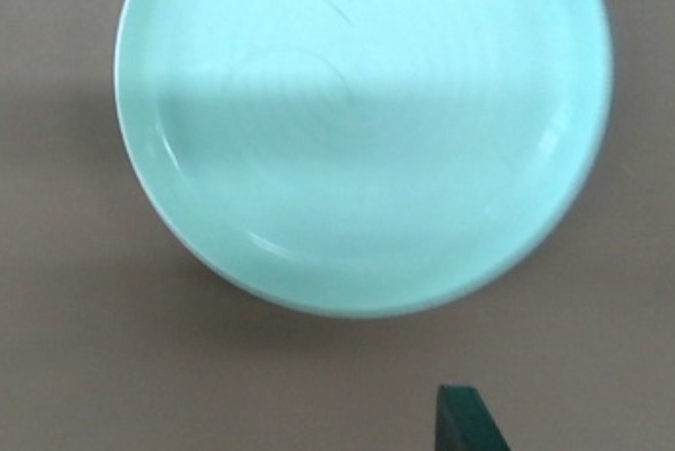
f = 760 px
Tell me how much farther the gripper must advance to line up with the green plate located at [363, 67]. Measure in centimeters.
14.0 cm.
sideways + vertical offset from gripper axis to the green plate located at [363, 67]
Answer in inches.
1.9 in to the right and 2.7 in up.
